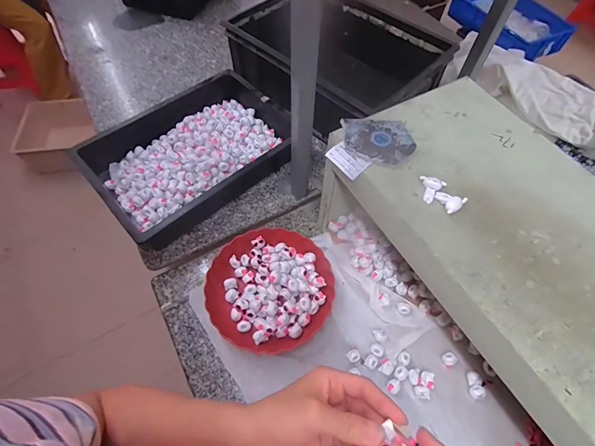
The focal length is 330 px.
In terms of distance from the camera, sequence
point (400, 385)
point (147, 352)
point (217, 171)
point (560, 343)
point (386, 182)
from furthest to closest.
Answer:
point (147, 352) → point (217, 171) → point (400, 385) → point (386, 182) → point (560, 343)

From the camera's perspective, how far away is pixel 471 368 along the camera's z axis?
0.59 m

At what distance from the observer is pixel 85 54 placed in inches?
43.38

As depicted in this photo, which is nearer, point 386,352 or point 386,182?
point 386,182

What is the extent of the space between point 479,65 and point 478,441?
0.75m

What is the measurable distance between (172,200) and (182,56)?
64.1 cm

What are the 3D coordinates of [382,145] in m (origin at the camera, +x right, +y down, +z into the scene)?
(0.126, -0.115, 0.490)

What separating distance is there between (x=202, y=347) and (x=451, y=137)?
0.57 metres

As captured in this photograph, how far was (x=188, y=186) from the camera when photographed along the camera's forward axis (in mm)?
758

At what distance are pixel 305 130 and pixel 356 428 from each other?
48.9cm

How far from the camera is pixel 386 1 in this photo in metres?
1.28

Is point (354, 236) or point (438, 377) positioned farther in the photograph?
point (354, 236)

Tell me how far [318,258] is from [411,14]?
114.8cm

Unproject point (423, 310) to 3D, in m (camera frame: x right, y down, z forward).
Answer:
(0.244, 0.171, 0.641)

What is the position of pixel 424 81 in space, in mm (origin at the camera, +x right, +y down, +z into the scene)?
(302, -337, 786)

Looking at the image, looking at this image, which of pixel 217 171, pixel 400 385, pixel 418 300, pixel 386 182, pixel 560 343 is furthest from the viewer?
pixel 217 171

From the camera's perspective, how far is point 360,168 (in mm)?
481

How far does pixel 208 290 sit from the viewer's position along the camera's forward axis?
638mm

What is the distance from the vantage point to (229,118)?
34.32 inches

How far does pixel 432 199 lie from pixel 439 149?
10.2 cm

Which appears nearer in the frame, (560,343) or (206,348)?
(560,343)

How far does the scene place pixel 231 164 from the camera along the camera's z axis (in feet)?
2.58

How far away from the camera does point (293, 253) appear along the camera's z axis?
2.283ft
